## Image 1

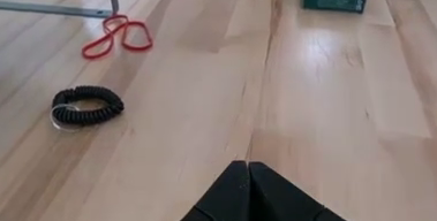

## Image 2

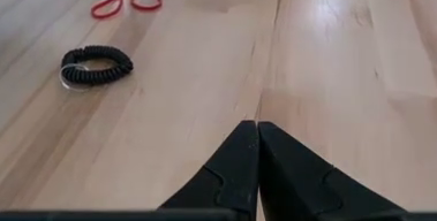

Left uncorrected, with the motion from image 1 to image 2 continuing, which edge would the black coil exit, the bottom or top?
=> Top.
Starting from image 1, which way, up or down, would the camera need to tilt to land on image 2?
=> Down.
